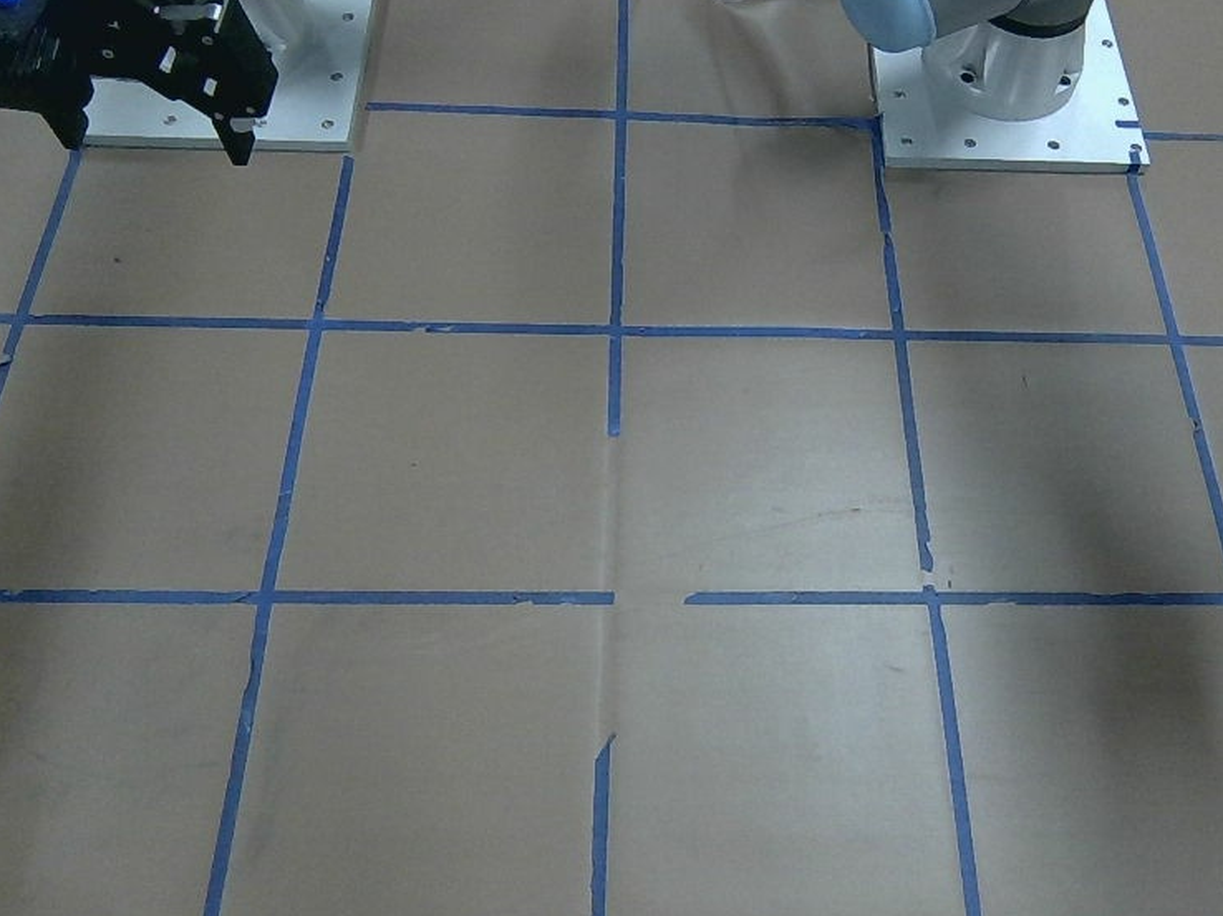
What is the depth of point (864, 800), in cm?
79.1
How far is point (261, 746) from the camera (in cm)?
78.9
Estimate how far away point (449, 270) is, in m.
0.99
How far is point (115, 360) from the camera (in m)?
0.94
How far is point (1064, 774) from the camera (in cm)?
80.4
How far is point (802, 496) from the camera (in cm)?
90.0
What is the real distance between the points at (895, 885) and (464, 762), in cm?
30.0
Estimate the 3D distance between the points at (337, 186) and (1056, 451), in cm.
66.5
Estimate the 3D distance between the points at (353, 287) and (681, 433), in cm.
31.2
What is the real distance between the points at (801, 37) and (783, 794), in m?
0.73
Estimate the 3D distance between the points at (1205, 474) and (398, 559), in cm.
63.8
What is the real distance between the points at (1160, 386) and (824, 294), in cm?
29.2
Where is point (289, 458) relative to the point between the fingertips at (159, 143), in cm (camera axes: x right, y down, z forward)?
-2.6, 17.9, 26.8
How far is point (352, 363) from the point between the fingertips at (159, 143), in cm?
32.9
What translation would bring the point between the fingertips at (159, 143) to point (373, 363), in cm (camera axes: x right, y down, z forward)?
2.7, 10.3, 31.5
